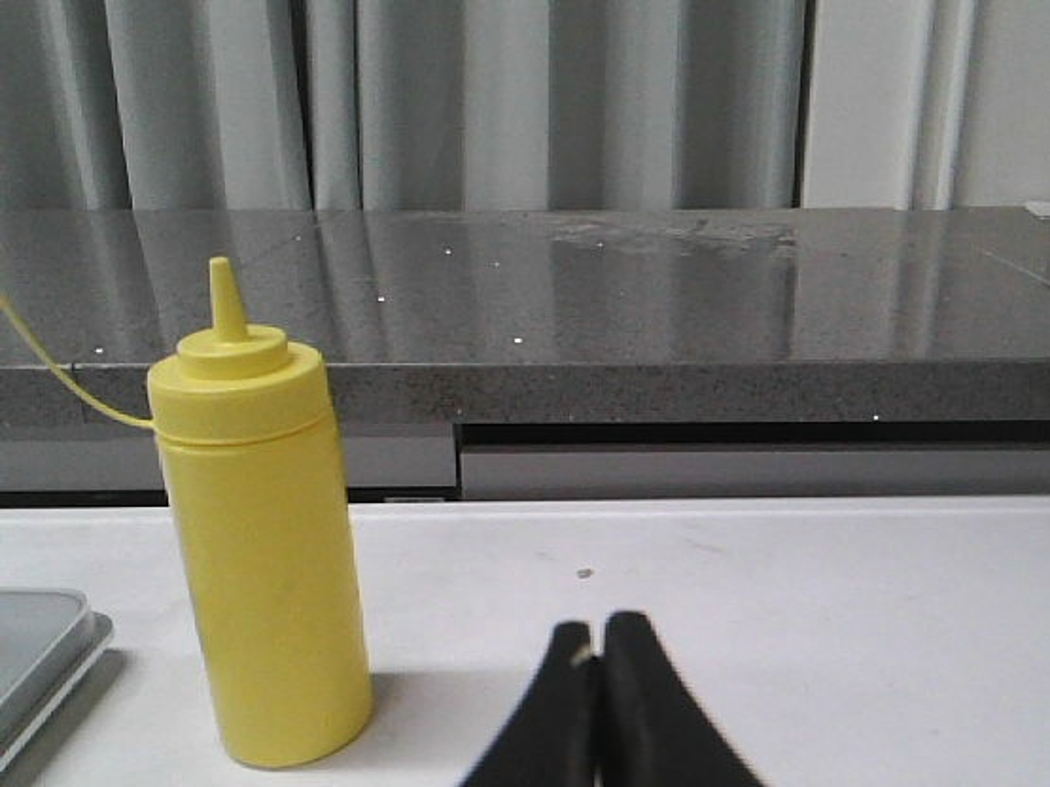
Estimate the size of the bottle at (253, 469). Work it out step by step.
Physical size ≈ 20.1 cm
Edge pixels: (210, 261), (314, 759)
Apparent size = √((314 - 210)² + (759 - 261)²) = 509 px
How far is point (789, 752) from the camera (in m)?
0.384
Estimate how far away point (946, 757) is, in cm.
38.0
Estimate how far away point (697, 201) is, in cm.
116.3
